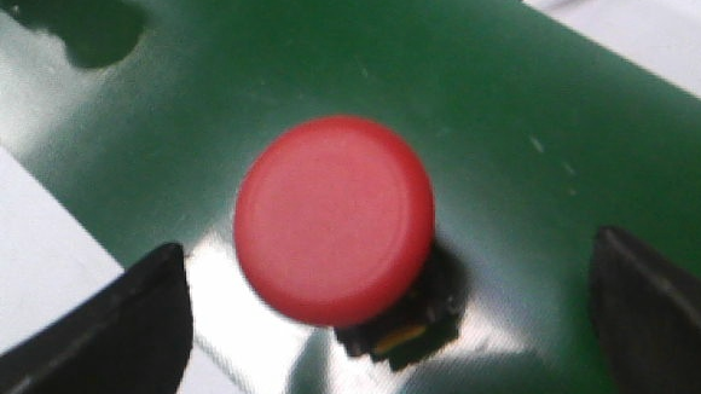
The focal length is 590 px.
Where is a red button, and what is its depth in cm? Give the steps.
Position in the image: (334, 220)
Edge pixels: (334, 116), (334, 325)
Size in pixels = 325 - 116 = 209 px
True size ≈ 3.9 cm
Depth = focal length * true size / size in pixels = 590 * 3.9 / 209 = 11.0 cm
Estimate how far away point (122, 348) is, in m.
0.089
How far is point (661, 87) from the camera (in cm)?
18.2
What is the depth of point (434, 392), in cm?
15.9
